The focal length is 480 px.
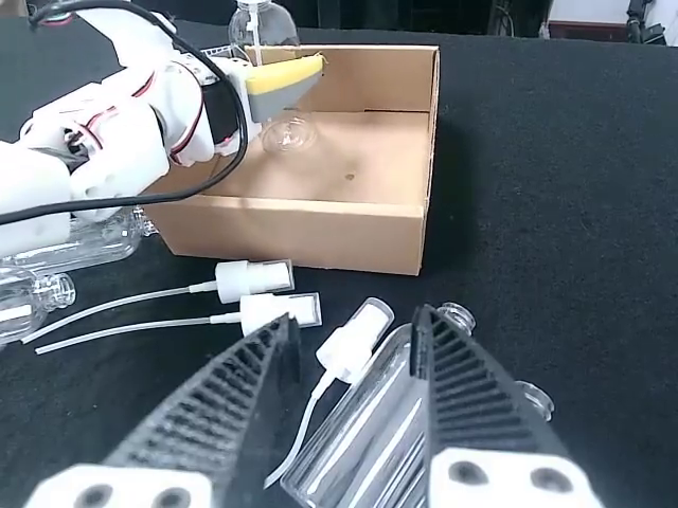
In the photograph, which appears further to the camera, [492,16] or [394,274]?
[492,16]

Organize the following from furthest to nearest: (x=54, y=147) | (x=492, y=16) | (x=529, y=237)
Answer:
(x=492, y=16) → (x=529, y=237) → (x=54, y=147)

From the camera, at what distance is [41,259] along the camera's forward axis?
294mm

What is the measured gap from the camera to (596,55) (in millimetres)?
367

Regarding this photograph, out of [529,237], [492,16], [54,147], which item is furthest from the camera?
[492,16]

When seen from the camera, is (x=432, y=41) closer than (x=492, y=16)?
Yes

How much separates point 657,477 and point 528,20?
1.438 m

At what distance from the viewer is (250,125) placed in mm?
261

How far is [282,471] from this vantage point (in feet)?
0.699

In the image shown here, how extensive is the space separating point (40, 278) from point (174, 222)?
0.299 feet

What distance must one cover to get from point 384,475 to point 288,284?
10.9 centimetres

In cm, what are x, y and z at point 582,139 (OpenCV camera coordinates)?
(16.5, -7.3, 31.9)

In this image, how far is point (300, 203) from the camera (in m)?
0.239

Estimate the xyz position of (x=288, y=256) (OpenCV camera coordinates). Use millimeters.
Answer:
(-25, 4, 274)

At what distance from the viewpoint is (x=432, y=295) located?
262 millimetres

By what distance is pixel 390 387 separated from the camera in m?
0.216

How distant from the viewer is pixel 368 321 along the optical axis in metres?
0.242

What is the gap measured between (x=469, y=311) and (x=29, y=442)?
23.0 cm

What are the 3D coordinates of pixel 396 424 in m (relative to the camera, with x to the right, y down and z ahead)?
(0.028, 0.076, 0.209)

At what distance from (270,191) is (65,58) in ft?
0.842

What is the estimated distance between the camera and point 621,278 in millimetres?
260

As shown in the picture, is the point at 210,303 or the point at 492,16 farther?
the point at 492,16

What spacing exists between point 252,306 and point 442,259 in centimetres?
11.0
